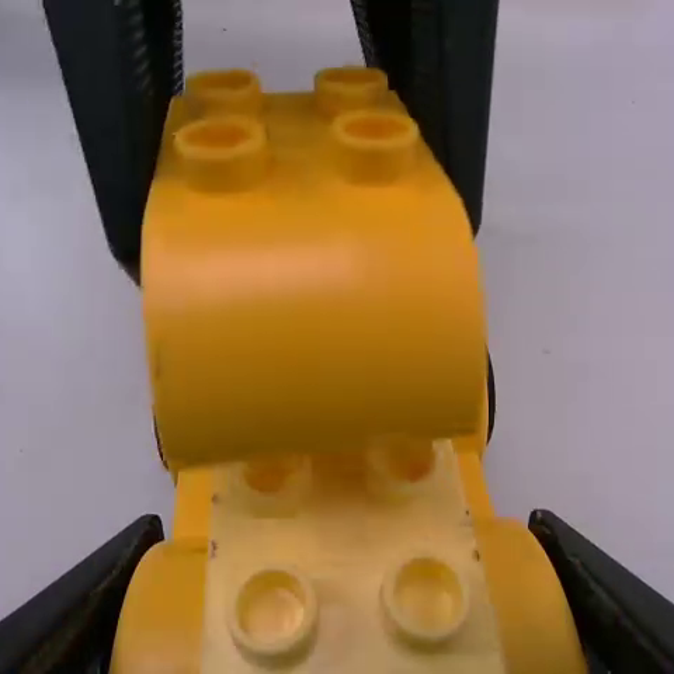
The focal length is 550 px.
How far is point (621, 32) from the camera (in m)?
0.283
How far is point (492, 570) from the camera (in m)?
0.065
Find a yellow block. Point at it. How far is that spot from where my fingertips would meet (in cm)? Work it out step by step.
Where the fingertips would meet: at (348, 545), depth ≈ 9.5 cm
Yellow block: at (312, 302), depth ≈ 5.2 cm
Ahead = object depth − fingertip depth = 5.2 − 9.5 = -4.3 cm
Right of the fingertips ≈ -0.4 cm
Down from the fingertips ≈ -3.9 cm
Distance = √(ahead² + right² + down²) = √((-4.3)² + (-0.4)² + (-3.9)²) = 5.8 cm
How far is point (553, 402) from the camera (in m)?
0.126
